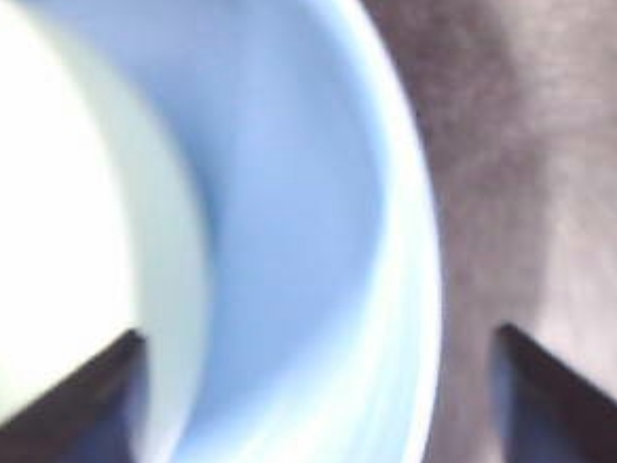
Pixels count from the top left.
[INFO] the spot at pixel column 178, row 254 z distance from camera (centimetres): 19.4
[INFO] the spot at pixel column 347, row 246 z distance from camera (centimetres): 19.3
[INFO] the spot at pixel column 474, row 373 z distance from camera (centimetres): 18.9
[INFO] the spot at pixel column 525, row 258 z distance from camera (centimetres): 18.1
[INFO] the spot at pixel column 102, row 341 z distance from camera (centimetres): 22.4
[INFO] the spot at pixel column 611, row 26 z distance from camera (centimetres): 16.9
